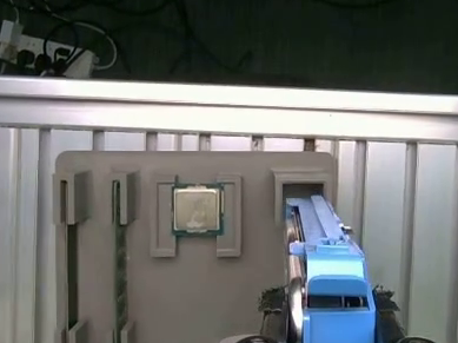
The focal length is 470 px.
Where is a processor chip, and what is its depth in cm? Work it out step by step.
Location: (196, 217)
Opposite edges: (197, 185), (197, 235)
Span in the image = 235 - 185 = 50 px
Real span ~ 3.6 cm
Distance from the camera = focal length * real span / span in the image = 470 * 3.6 / 50 = 33.8 cm
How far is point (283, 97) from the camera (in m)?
0.355
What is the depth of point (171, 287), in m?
0.347
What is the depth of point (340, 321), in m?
0.130
